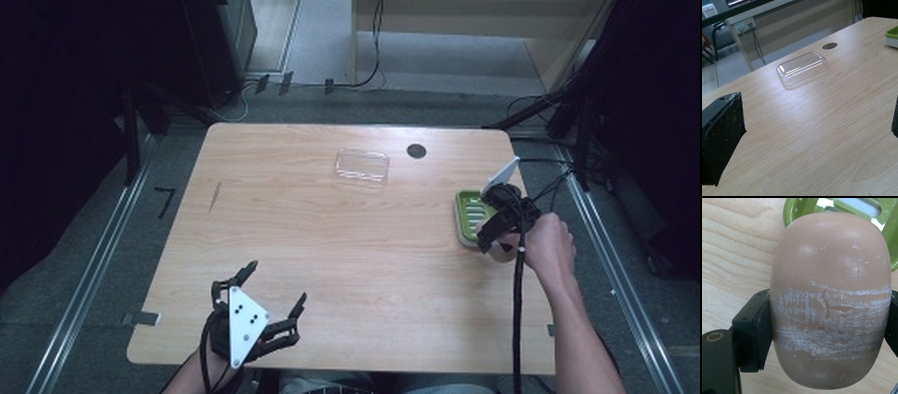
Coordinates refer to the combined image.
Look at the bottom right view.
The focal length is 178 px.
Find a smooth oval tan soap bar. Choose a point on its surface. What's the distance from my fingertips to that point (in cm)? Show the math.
Where the fingertips would meet: at (830, 306), depth ≈ 11.2 cm
Smooth oval tan soap bar: at (829, 296), depth ≈ 6.9 cm
Forward = object depth - fingertip depth = 6.9 - 11.2 = -4.3 cm
Right of the fingertips ≈ -0.4 cm
Down from the fingertips ≈ -0.6 cm
Distance = √(forward² + right² + down²) = √((-4.3)² + (-0.4)² + (-0.6)²) = 4.4 cm
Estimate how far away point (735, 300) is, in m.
0.170
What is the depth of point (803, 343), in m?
0.077
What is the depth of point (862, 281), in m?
0.070
